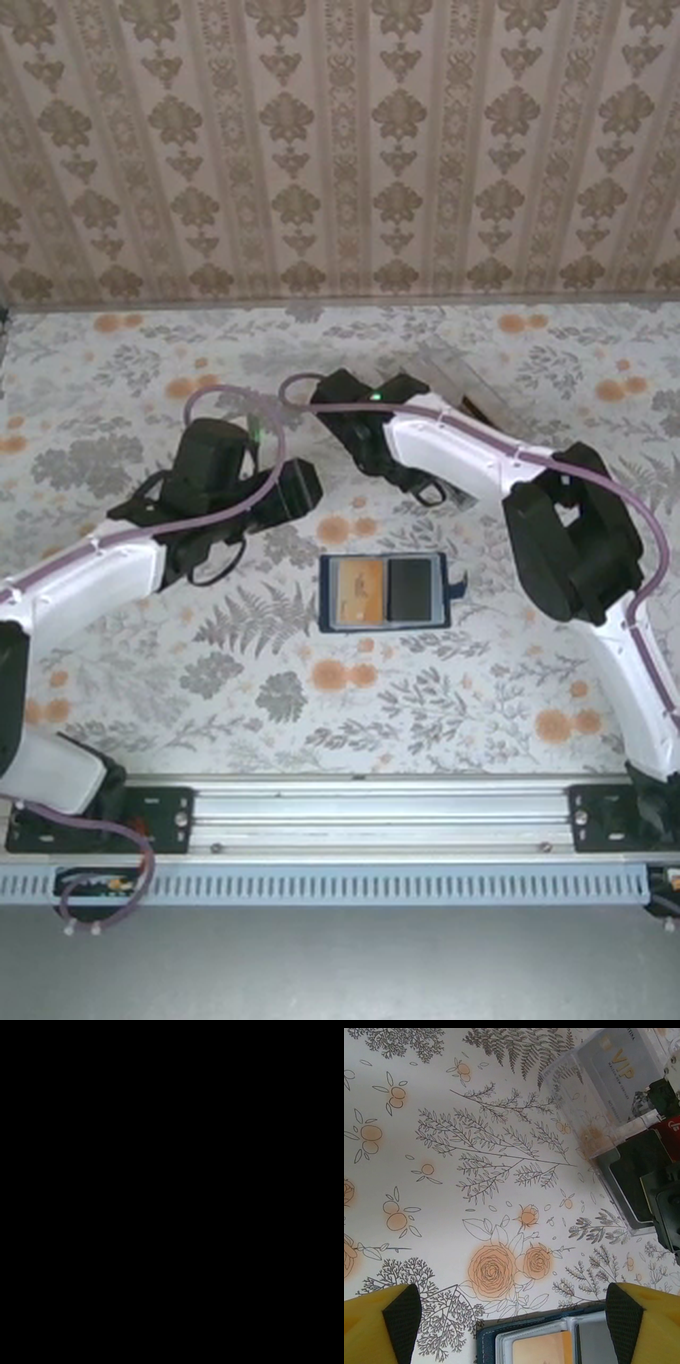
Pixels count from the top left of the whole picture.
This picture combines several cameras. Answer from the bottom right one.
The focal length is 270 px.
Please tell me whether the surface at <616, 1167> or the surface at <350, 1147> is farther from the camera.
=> surface at <616, 1167>
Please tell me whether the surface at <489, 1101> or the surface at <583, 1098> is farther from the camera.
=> surface at <583, 1098>
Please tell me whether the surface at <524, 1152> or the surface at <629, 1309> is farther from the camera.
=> surface at <524, 1152>
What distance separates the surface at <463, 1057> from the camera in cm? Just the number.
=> 23
